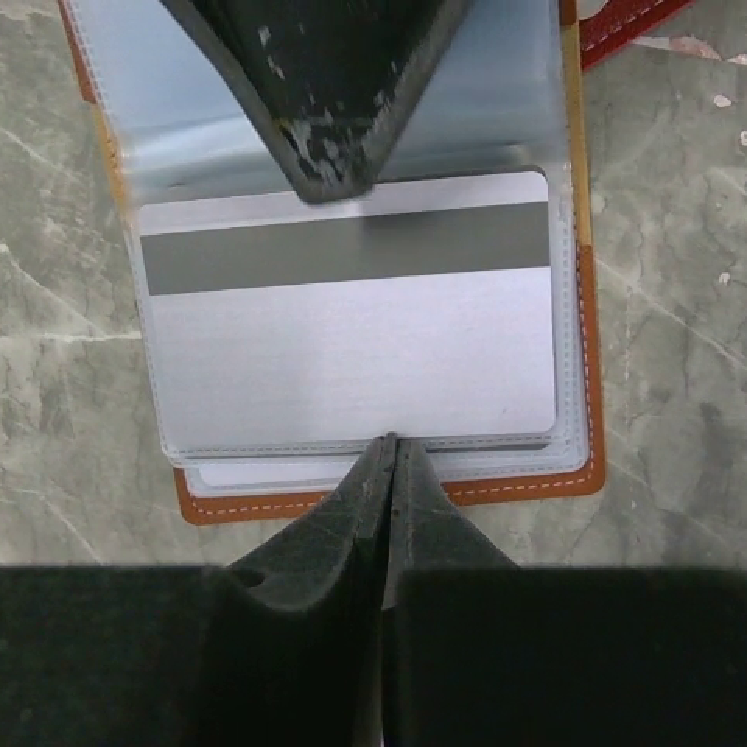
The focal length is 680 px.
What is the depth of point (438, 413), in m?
0.14
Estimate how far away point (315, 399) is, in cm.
14.8
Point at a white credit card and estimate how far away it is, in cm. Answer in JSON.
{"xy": [347, 319], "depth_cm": 14.2}
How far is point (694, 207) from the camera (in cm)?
14.3
